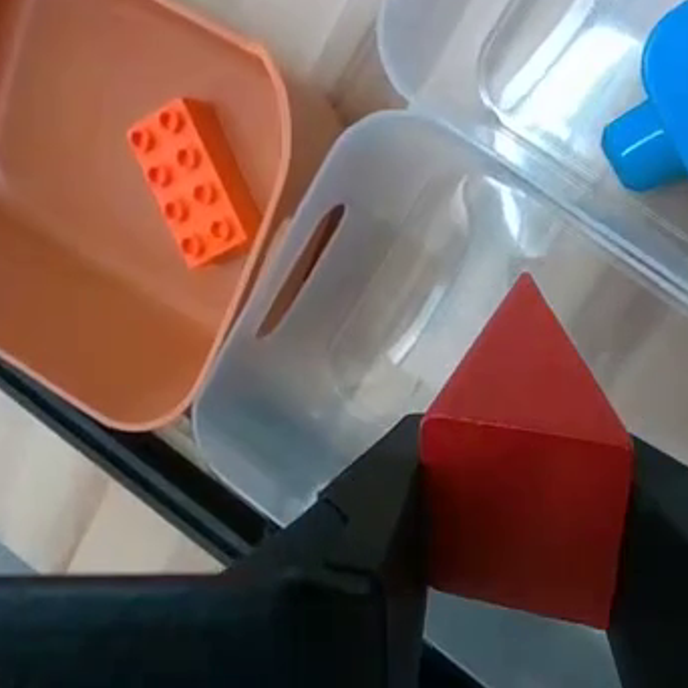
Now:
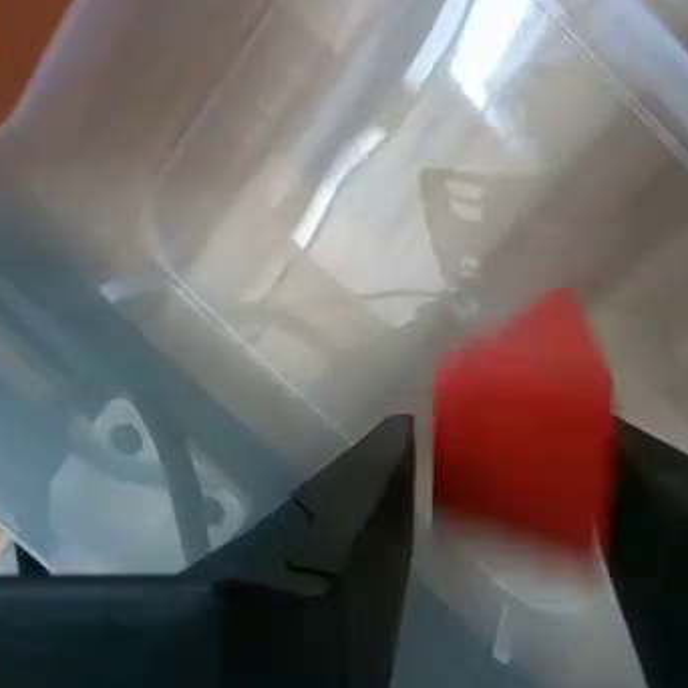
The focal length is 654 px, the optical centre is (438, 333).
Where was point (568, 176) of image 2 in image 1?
[580, 312]
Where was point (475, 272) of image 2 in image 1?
hidden
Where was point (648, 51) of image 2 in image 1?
[613, 240]
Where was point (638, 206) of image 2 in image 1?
[624, 324]
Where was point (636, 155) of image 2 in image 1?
[617, 296]
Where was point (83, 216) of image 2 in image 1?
[287, 367]
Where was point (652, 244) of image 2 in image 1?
[636, 345]
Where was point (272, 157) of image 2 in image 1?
[402, 320]
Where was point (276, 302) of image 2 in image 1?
[409, 409]
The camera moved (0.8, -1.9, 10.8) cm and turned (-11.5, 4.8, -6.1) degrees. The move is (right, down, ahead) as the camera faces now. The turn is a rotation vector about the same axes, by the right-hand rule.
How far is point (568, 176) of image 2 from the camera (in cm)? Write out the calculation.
In image 1: (580, 312)
Lens distortion: small
Corrected for the turn = (580, 312) rotated by (11.5, -4.8, 6.1) degrees = (535, 192)
Parallax in x = 535 − 568 = -33 px
Pixels from centre = 535 − 438 = 97 px
Depth = (focal length × move right − pixels from centre × move ahead) ÷ parallax = (654 × 0.8 − 97 × 10.8) ÷ (-33) = (523.2 − 1047.6) ÷ (-33) = -524.4 ÷ (-33) = 15.9 cm
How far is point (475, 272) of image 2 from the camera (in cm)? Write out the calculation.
In image 1: hidden, so can't triangulate
Estimated depth ≈ 17.0 cm
